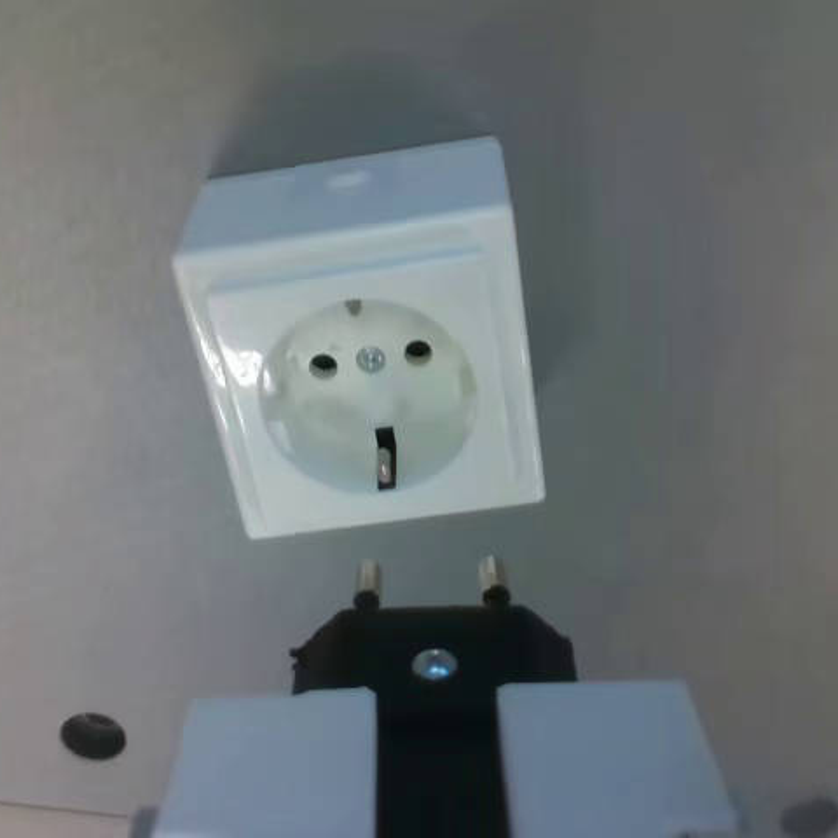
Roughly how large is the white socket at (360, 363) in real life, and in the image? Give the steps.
Real size ~ 7.3 cm
Endpoints: (332, 164), (383, 520)
Size in the image = sqrt((383 - 332)**2 + (520 - 164)**2) = 360 px
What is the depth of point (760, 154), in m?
0.223
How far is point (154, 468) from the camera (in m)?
0.258
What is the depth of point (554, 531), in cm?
26.7
